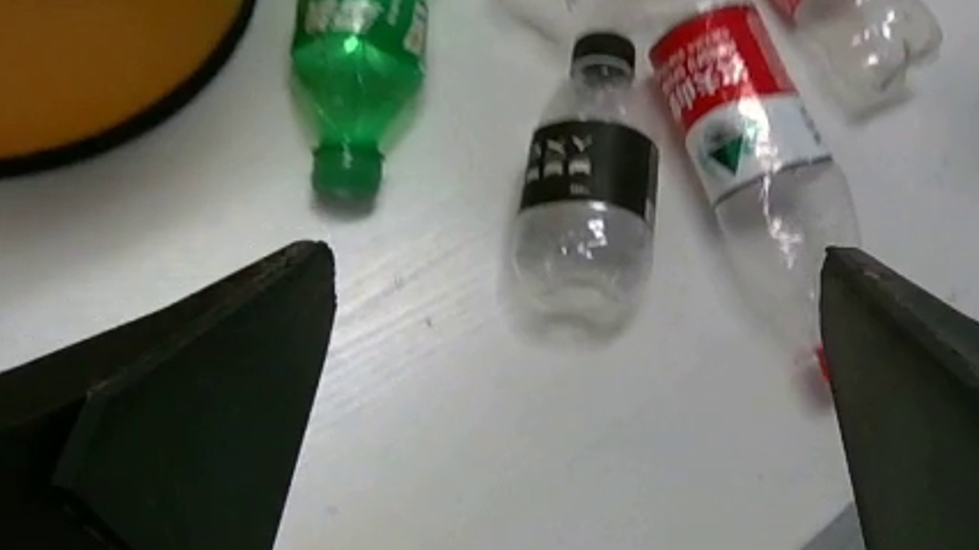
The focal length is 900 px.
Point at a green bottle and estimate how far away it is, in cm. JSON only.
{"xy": [358, 46], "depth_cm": 39.2}
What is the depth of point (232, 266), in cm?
38.7
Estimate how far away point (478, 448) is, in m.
0.387
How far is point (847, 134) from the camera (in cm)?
52.2
